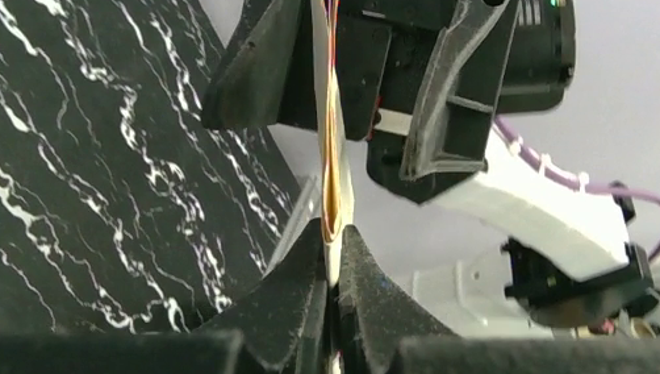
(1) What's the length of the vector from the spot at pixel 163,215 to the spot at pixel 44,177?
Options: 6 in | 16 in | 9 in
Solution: 6 in
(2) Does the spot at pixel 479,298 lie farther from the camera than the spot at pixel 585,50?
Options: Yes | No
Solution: No
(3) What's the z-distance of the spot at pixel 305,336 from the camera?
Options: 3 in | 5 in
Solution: 3 in
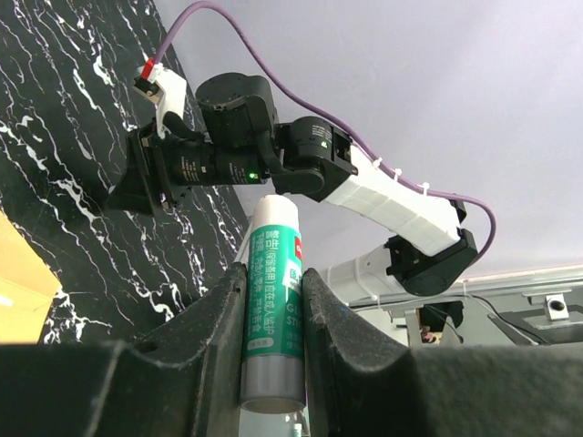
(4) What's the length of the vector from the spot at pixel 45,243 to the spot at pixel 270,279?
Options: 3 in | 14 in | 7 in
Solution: 14 in
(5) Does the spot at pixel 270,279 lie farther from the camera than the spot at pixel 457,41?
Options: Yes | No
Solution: No
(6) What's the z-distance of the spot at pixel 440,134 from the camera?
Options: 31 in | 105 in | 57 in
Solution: 31 in
